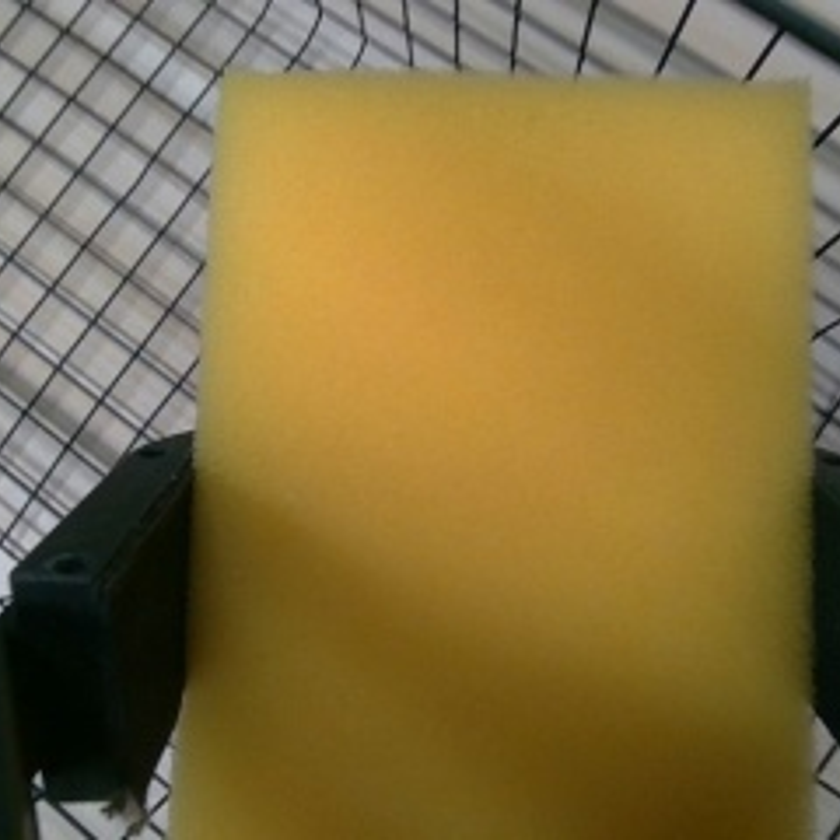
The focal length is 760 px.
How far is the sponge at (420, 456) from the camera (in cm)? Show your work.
True size ≈ 6.7 cm
Edge pixels: (197, 456), (810, 456)
Size in pixels = 810 - 197 = 613 px
Distance from the camera = focal length × true size / size in pixels = 760 × 6.7 / 613 = 8.3 cm
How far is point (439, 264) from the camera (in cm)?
8.3
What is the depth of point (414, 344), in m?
0.082
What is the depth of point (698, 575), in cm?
8.1
